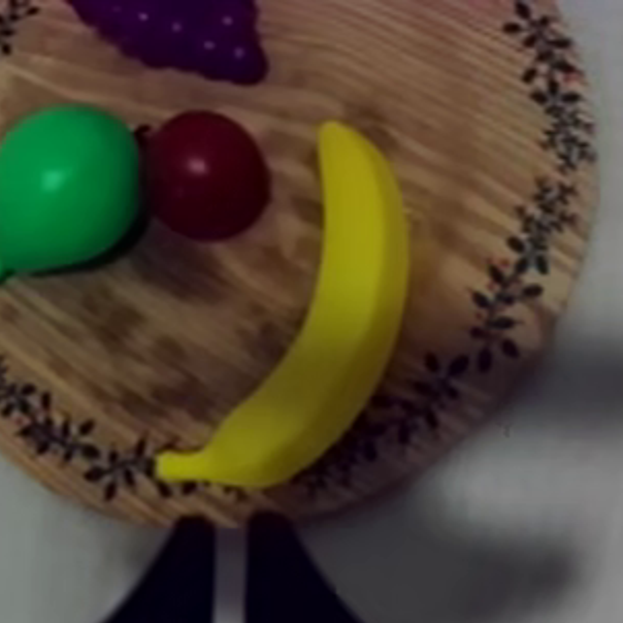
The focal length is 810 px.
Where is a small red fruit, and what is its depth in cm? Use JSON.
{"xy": [205, 170], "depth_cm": 27.6}
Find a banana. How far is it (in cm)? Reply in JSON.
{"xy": [298, 413], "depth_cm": 26.2}
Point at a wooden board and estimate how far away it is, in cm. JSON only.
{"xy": [100, 362], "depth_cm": 32.3}
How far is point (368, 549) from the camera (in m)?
0.291
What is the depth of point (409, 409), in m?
0.282
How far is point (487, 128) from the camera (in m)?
0.286
